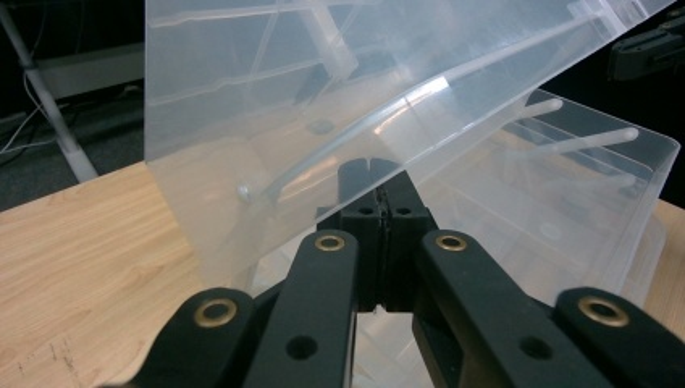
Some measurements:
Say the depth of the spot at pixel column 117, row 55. 1451 mm
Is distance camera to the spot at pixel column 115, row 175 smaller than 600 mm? yes
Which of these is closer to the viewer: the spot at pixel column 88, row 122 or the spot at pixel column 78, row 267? the spot at pixel column 78, row 267
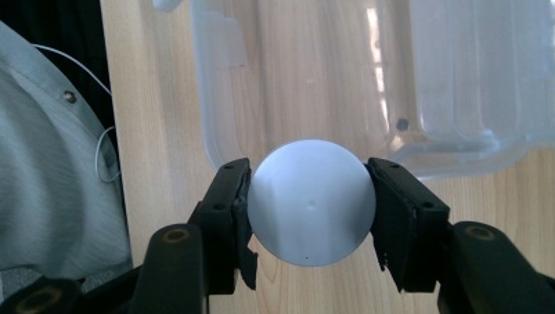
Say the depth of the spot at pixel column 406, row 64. 264 mm
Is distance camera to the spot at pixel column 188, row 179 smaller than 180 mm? no
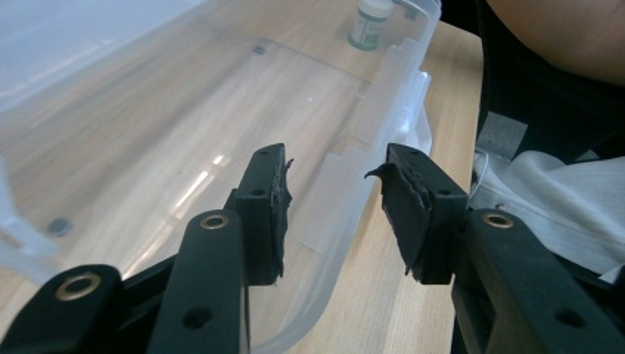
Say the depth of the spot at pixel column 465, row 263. 77 mm
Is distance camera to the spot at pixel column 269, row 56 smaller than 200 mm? no
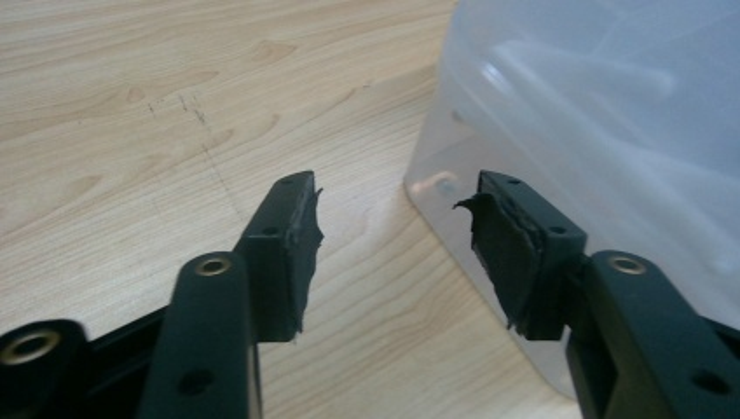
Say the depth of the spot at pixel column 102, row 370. 64 mm
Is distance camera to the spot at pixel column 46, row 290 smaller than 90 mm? no
